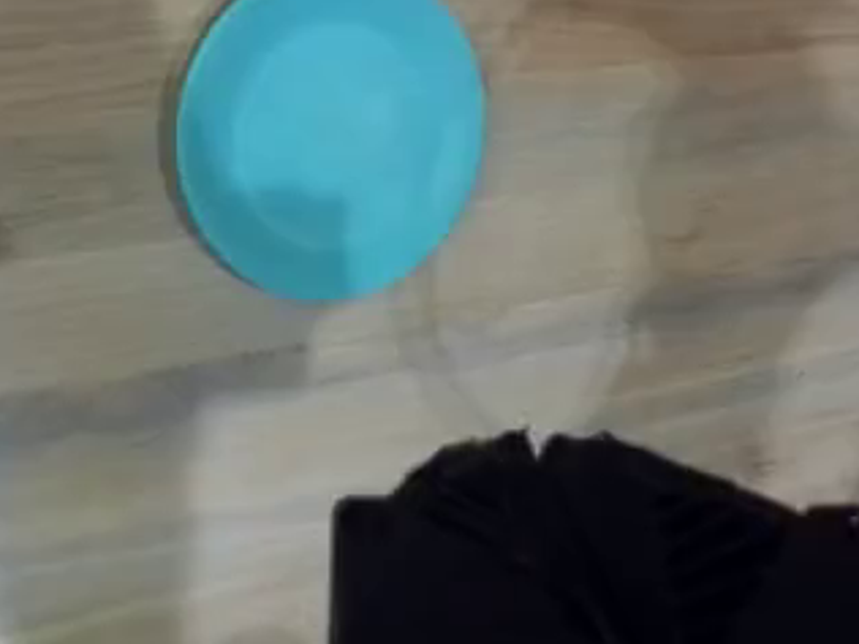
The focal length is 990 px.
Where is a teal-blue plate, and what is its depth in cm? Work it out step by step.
Pixel: (324, 126)
Opposite edges: (205, 249), (448, 7)
Apparent size = √((448 − 205)² + (249 − 7)²) = 343 px
Physical size ≈ 11.8 cm
Depth = focal length × physical size / apparent size = 990 × 11.8 / 343 = 34.1 cm
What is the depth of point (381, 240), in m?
0.363
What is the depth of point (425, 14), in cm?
34.0
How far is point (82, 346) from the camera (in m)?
0.338
